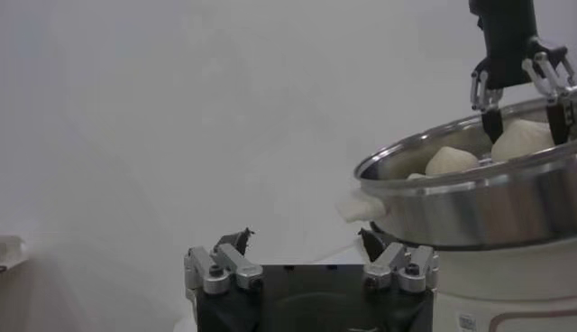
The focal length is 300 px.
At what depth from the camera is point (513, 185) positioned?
24.6cm

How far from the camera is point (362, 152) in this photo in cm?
69.0

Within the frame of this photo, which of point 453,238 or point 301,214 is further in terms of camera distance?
point 301,214

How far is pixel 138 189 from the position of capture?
0.613 m

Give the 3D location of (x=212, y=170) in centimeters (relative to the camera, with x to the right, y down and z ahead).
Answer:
(-16.7, 0.6, 63.5)

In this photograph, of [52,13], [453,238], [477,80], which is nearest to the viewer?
[453,238]

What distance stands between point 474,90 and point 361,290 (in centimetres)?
34.5

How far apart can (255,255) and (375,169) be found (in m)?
0.367

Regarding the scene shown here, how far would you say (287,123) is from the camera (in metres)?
0.651

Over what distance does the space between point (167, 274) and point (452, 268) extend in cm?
57.2

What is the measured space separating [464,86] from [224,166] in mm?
604

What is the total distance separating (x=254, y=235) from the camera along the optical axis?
668mm

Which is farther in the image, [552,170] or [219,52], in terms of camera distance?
[219,52]

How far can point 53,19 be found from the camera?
0.552 m

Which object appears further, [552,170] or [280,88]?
[280,88]

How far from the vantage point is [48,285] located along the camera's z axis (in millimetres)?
606

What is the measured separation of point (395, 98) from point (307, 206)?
0.321 metres

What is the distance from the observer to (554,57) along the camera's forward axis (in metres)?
0.301

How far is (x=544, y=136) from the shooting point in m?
0.337

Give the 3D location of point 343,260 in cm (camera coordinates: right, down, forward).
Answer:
(11.6, 20.1, 64.2)

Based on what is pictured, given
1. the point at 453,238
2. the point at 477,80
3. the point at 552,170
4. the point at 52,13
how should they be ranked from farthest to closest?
1. the point at 52,13
2. the point at 477,80
3. the point at 453,238
4. the point at 552,170

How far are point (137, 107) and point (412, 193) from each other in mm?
544

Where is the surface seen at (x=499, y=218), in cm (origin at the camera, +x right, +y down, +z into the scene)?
(18.2, 4.5, 25.6)
